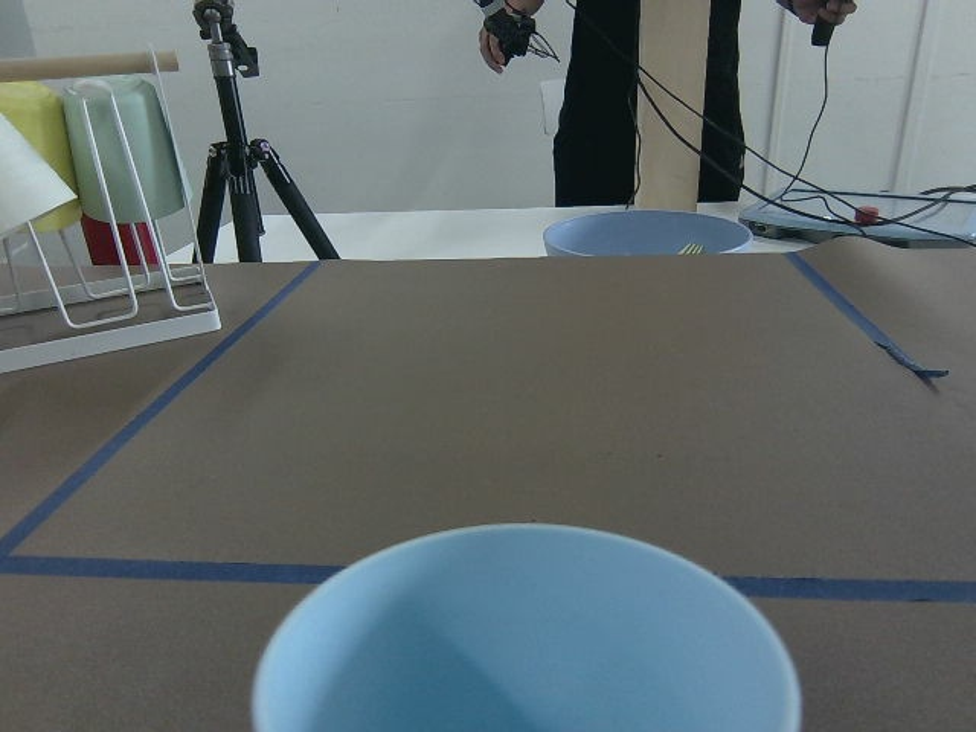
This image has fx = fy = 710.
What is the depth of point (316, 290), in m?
0.553
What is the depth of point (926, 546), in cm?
25.2
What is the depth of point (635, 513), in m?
0.279
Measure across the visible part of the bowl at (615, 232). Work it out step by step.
Real size ≈ 19.9 cm
Edges: (543, 233), (751, 233)
Size in pixels = 751 - 543 = 208 px
